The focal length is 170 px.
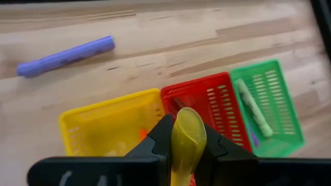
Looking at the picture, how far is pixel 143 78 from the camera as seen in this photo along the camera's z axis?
0.845 feet

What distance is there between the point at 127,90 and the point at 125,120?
0.044m

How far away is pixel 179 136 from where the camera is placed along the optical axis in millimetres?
71

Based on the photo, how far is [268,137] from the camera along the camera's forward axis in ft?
1.021

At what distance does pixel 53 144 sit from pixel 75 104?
0.055 meters

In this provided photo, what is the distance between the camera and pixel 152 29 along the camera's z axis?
272 mm

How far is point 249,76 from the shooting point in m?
0.315

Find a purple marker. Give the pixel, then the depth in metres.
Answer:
[65,56], 0.210 metres

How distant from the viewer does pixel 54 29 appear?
224 millimetres

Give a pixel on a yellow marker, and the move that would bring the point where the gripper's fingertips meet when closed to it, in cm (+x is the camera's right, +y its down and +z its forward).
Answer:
[187,135], offset (-0.1, -0.2, -4.0)

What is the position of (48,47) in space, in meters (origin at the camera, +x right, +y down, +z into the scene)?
(-0.156, -0.063, 0.219)

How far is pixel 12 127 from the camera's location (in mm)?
196

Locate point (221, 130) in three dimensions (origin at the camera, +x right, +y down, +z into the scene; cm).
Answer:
(9.2, 6.1, 27.9)

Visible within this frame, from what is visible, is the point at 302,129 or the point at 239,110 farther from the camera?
the point at 302,129

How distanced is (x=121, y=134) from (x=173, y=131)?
0.175 m

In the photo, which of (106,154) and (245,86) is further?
(245,86)

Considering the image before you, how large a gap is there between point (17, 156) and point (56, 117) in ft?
0.191

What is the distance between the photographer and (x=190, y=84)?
22.5 centimetres

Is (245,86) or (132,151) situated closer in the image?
(132,151)
